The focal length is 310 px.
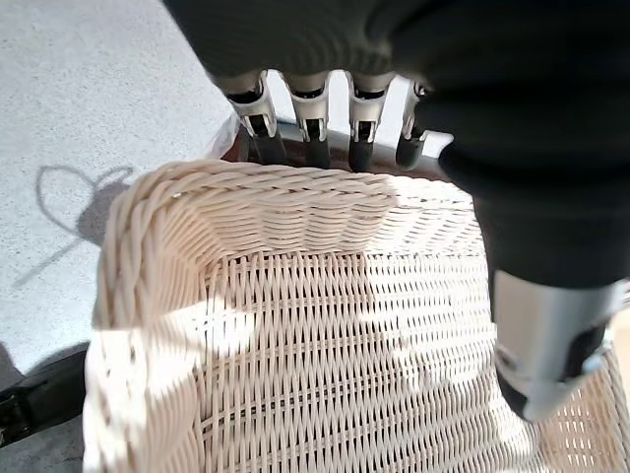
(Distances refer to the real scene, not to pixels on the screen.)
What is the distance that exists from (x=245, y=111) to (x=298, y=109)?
2.7 centimetres

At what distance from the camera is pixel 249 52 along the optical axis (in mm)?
67

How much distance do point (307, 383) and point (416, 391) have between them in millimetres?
87

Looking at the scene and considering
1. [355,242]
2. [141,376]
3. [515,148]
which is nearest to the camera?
[515,148]

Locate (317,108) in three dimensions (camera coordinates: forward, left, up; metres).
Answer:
(0.132, 0.002, 0.062)

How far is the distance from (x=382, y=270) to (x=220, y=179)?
14.9cm

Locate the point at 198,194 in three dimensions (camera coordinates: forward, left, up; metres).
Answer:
(0.136, 0.055, 0.026)

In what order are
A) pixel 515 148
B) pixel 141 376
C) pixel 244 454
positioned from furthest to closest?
pixel 244 454 > pixel 141 376 > pixel 515 148

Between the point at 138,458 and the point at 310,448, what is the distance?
0.380ft

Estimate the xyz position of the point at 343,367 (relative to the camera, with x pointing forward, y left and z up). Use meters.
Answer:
(0.212, -0.015, -0.078)

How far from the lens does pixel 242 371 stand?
0.19m

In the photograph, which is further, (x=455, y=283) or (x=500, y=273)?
(x=455, y=283)

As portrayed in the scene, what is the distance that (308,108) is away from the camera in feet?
0.43

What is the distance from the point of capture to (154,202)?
121 mm

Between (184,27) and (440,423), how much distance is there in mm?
269

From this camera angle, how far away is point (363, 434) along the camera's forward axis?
20.7 cm

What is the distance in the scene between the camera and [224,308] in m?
0.19

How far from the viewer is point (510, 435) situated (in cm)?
25.2

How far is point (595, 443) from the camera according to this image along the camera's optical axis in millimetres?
245

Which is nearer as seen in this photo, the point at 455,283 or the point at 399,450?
the point at 399,450

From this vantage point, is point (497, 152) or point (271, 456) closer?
point (497, 152)

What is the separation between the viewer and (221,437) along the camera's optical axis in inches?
6.90

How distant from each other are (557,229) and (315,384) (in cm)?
18.1
